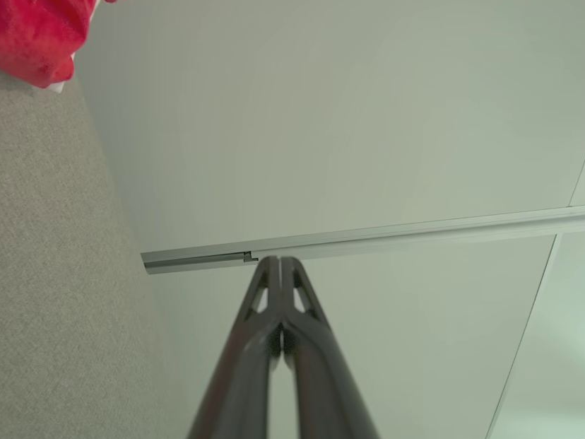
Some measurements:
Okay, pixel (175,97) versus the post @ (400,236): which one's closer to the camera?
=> The nearer one is pixel (175,97).
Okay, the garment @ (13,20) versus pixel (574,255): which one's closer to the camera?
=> The nearer one is the garment @ (13,20).
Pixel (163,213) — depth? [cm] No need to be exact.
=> Approximately 69 centimeters.
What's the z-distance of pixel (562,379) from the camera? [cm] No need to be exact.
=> I'd estimate 105 centimeters.
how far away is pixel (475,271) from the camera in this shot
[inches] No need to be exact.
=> Close to 33 inches.
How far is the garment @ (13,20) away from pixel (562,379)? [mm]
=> Just about 1431 millimeters.
